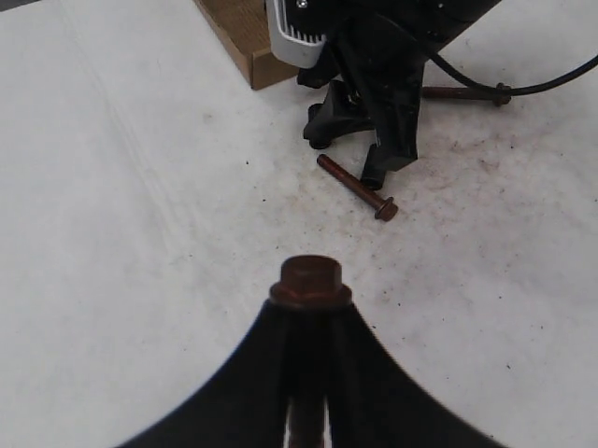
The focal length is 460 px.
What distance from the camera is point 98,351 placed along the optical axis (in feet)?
0.945

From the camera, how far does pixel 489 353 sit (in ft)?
0.989

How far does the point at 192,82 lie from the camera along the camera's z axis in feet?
1.293

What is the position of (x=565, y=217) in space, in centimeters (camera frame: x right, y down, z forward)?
(20.1, 1.1, 35.2)

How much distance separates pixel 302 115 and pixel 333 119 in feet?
0.270

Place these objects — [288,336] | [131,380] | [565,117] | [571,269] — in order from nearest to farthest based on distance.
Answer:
[288,336] → [131,380] → [571,269] → [565,117]

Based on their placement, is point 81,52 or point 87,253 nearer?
point 87,253

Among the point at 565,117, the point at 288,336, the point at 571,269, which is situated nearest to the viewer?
the point at 288,336

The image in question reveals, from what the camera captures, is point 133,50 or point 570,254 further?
point 133,50

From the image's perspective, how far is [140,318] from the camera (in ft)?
0.981

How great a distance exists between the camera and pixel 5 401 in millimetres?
272

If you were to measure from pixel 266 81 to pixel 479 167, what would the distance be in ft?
0.618

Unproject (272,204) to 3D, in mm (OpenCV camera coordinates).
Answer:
(-20, 1, 344)

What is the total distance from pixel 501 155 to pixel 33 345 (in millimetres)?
363

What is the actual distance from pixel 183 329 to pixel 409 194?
7.50 inches

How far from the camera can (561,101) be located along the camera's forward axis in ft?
1.337

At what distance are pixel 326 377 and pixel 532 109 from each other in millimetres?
372

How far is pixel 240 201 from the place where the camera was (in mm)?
343

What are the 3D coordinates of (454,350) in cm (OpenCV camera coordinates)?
(10.0, 9.5, 30.1)

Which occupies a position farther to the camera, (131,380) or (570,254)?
(570,254)

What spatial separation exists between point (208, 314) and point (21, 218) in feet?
0.494

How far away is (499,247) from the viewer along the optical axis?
0.337 metres

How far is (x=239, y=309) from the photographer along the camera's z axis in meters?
0.306
